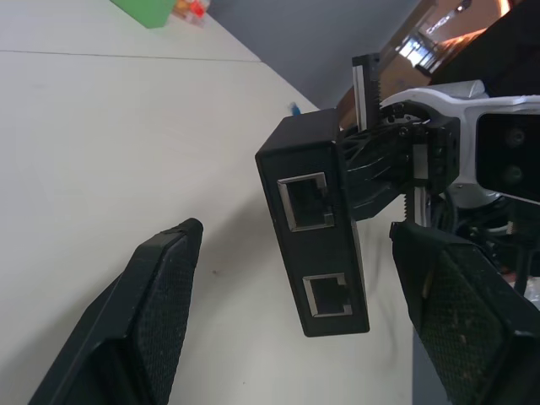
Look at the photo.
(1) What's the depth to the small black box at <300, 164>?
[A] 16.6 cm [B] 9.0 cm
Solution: [B] 9.0 cm
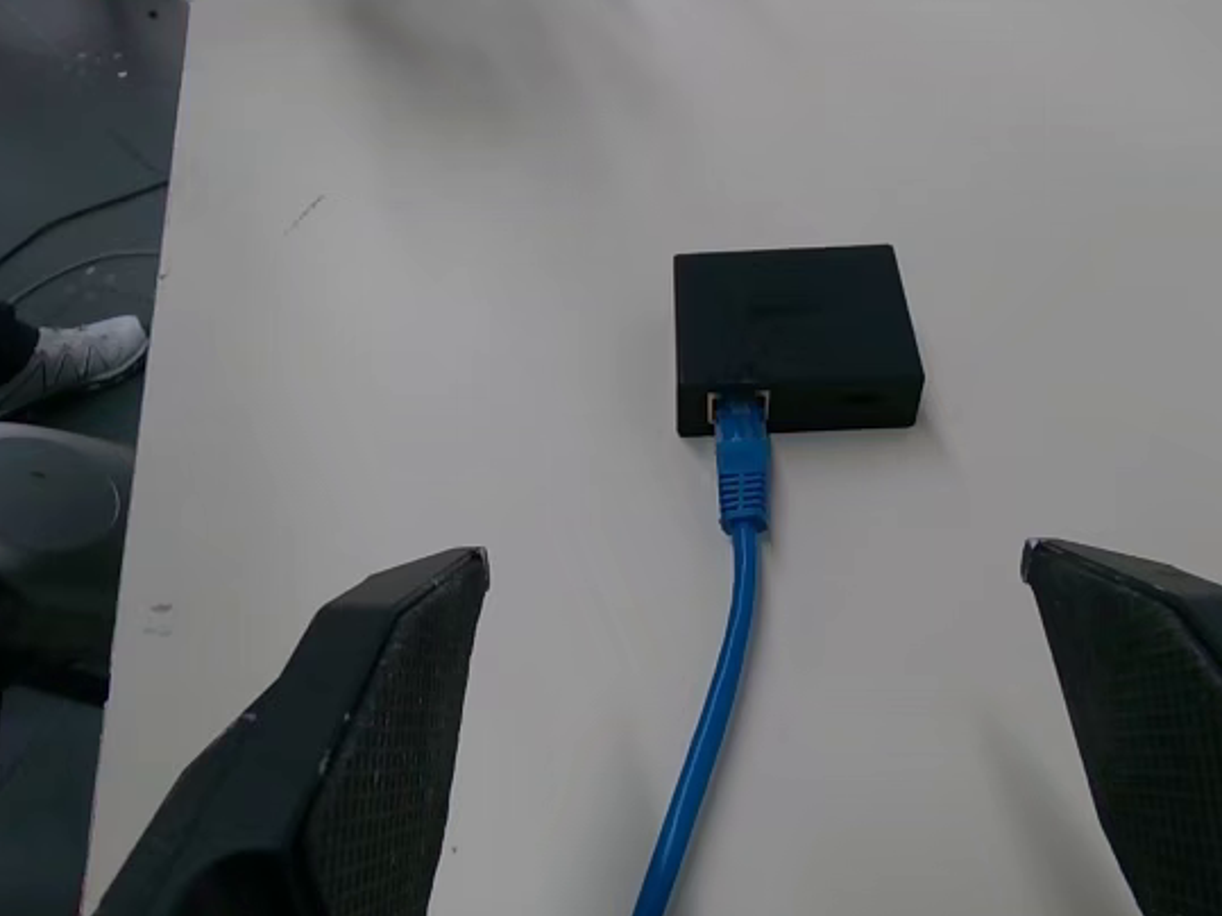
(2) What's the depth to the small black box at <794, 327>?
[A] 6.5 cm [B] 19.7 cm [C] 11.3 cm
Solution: [B] 19.7 cm
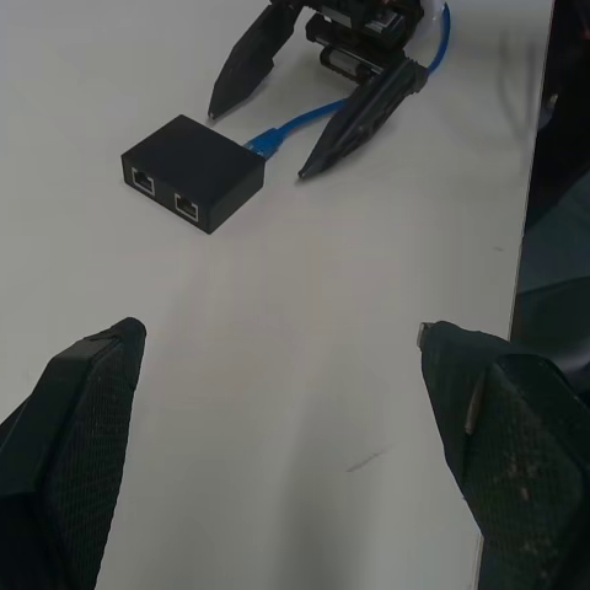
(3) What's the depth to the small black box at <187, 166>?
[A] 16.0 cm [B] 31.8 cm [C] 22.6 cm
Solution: [C] 22.6 cm
